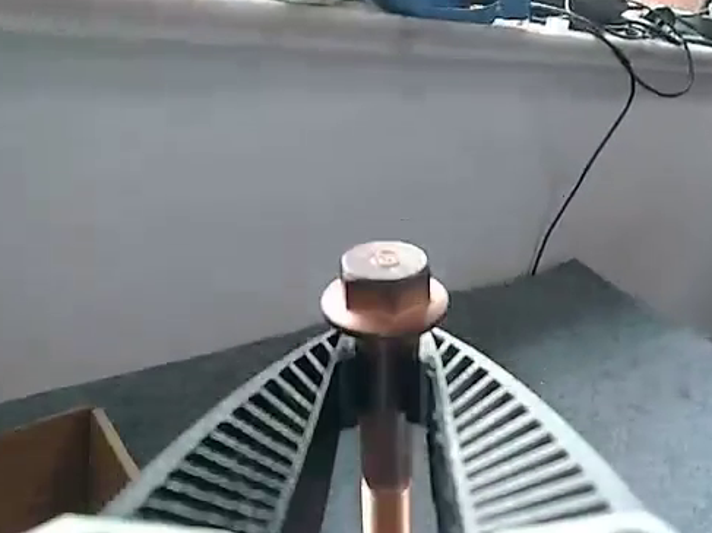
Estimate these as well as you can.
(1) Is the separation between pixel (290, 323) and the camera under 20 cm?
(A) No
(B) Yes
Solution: A
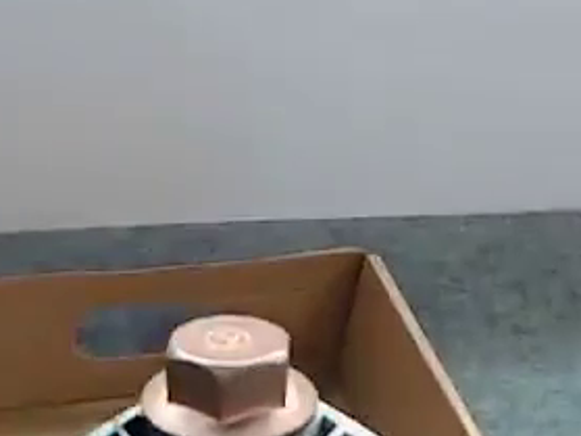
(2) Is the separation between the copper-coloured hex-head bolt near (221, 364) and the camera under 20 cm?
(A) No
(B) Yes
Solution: B
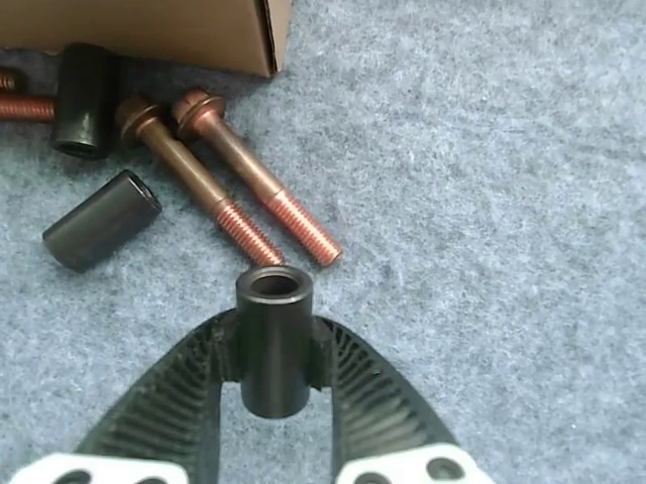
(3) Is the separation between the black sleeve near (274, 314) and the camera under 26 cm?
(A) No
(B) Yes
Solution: B
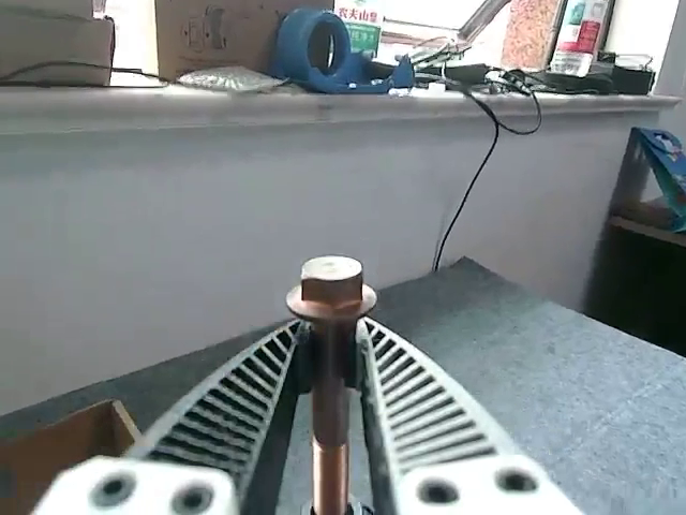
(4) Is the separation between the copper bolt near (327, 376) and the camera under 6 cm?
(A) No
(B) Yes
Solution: A
